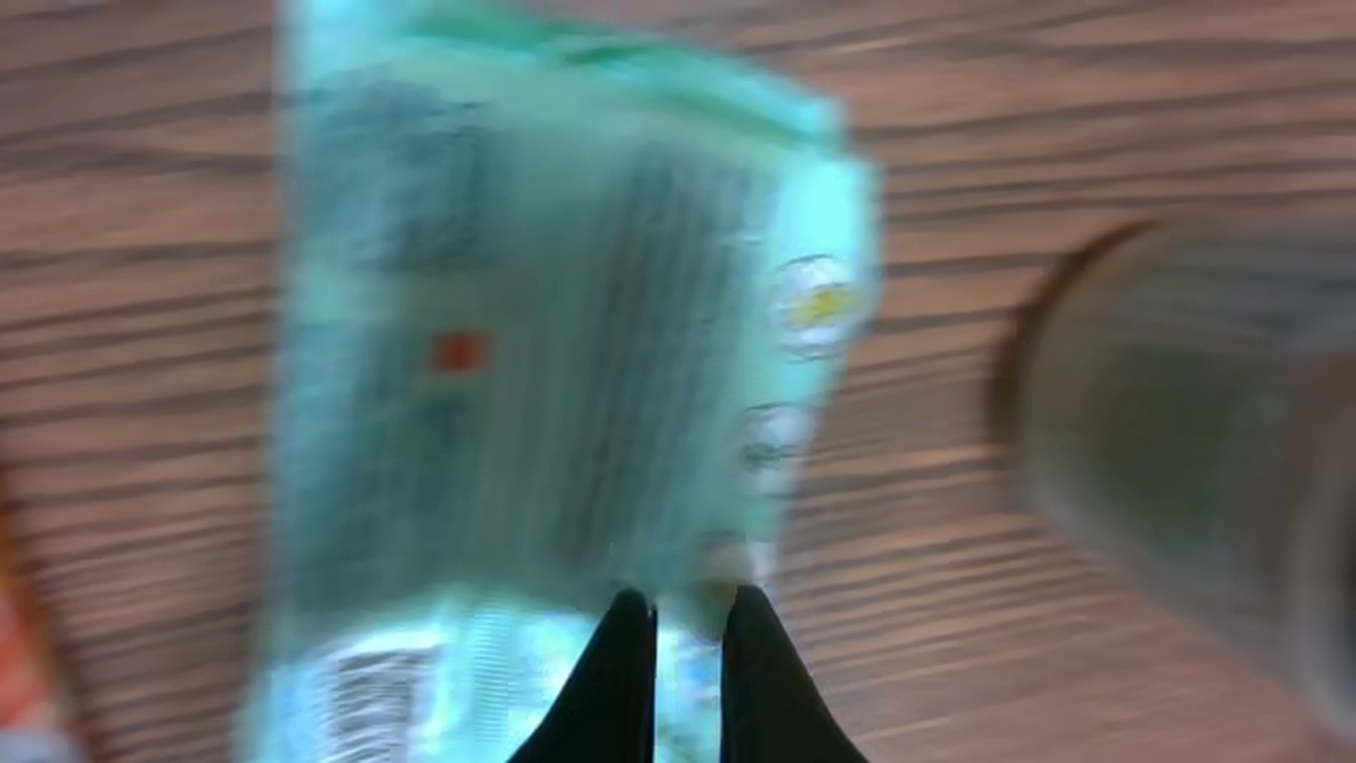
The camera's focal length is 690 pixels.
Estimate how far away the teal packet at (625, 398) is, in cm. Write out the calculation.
Actual size ≈ 8.7 cm
Opposite edges: (278, 375), (817, 411)
Size in the image = sqrt((817 - 278)^2 + (411 - 375)^2) = 540 px
Distance from the camera = focal length * actual size / size in the image = 690 * 8.7 / 540 = 11.1 cm
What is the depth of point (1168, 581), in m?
0.098
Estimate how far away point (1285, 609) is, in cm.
7.9
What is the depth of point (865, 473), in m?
0.127
